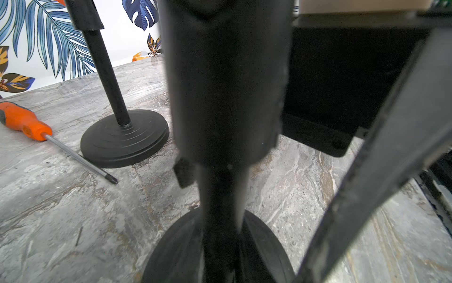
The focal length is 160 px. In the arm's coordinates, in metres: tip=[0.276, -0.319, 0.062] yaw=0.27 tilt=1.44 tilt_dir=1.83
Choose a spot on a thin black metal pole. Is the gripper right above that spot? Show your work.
Thin black metal pole: pixel (93, 36)
Going straight down, the gripper lands at: (221, 261)
Offset right in the image ≈ -0.132 m
Offset up in the image ≈ 0.134 m
Image right, in the arm's axes = (cos(yaw), sin(yaw)) = (cos(0.27), sin(0.27)) = (0.964, 0.267)
Image up, in the arm's axes = (-sin(yaw), cos(yaw)) = (-0.267, 0.964)
Move = offset right * image right + offset up * image up = -0.132 * (0.964, 0.267) + 0.134 * (-0.267, 0.964) = (-0.163, 0.094) m
New position = tip + move = (0.276, -0.319) + (-0.163, 0.094) = (0.113, -0.225) m
Length of the move = sqrt((-0.163)^2 + 0.094^2) = 0.188 m
Lined up (within 0.02 m)? 0.188 >= 0.02, so no
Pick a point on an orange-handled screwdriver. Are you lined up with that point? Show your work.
Orange-handled screwdriver: pixel (36, 133)
Going straight down, the gripper lands at: (221, 261)
Offset right in the image ≈ -0.254 m
Offset up in the image ≈ 0.131 m
Image right, in the arm's axes = (cos(yaw), sin(yaw)) = (cos(0.27), sin(0.27)) = (0.964, 0.267)
Image up, in the arm's axes = (-sin(yaw), cos(yaw)) = (-0.267, 0.964)
Move = offset right * image right + offset up * image up = -0.254 * (0.964, 0.267) + 0.131 * (-0.267, 0.964) = (-0.280, 0.058) m
New position = tip + move = (0.276, -0.319) + (-0.280, 0.058) = (-0.004, -0.261) m
Length of the move = sqrt((-0.280)^2 + 0.058^2) = 0.286 m
Lined up (within 0.02 m)? 0.286 >= 0.02, so no
